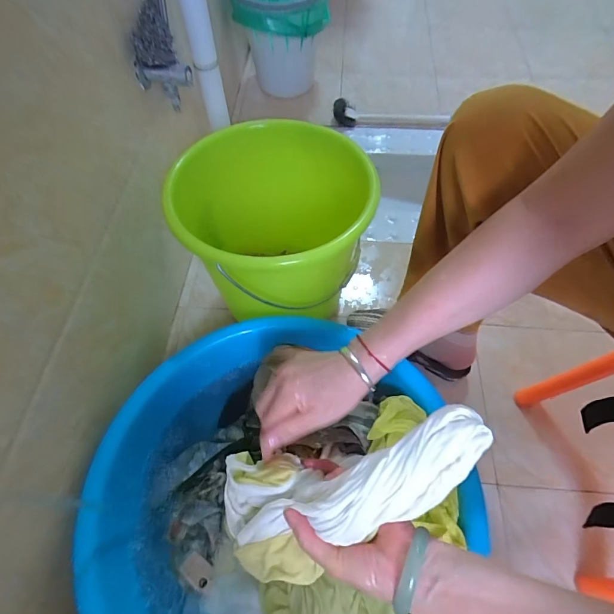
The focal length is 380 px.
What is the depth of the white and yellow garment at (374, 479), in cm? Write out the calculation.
Opposite edges: (225, 514), (492, 442)
True size ~ 25.2 cm
Size in the image = sqrt((492 - 225)**2 + (514 - 442)**2) = 277 px
Distance = focal length * true size / size in the image = 380 * 25.2 / 277 = 34.6 cm
